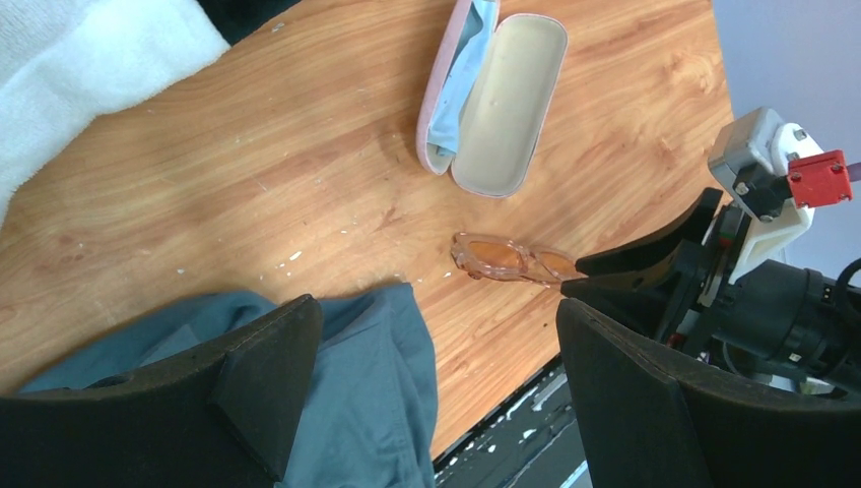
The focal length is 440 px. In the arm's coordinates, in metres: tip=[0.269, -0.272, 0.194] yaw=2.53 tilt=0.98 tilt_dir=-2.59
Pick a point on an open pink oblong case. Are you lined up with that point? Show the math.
Open pink oblong case: at (498, 102)
Where the gripper would land if lowered vertically: (306, 270)
Offset right in the image ≈ 0.154 m
Offset up in the image ≈ 0.141 m
Image right, in the arm's axes = (cos(yaw), sin(yaw)) = (cos(2.53), sin(2.53)) = (-0.819, 0.574)
Image up, in the arm's axes = (-sin(yaw), cos(yaw)) = (-0.574, -0.819)
Move = offset right * image right + offset up * image up = 0.154 * (-0.819, 0.574) + 0.141 * (-0.574, -0.819) = (-0.207, -0.027) m
Goal = tip + move = (0.269, -0.272) + (-0.207, -0.027) = (0.062, -0.299) m
Length of the move = sqrt((-0.207)^2 + (-0.027)^2) = 0.209 m
Lined up (within 0.02 m)? 0.209 >= 0.02, so no
